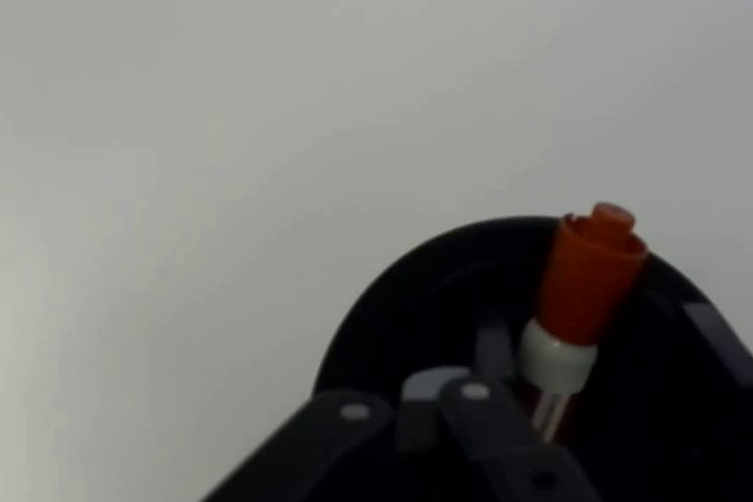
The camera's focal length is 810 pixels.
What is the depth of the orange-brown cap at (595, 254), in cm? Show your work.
True span ≈ 3.0 cm
Opposite edges: (555, 335), (619, 207)
Span in pixels = √((619 − 555)² + (335 − 207)²) = 143 px
Depth = focal length × true span / span in pixels = 810 × 3.0 / 143 = 17.0 cm
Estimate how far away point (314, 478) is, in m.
0.103
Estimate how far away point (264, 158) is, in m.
0.261
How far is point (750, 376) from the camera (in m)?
0.134
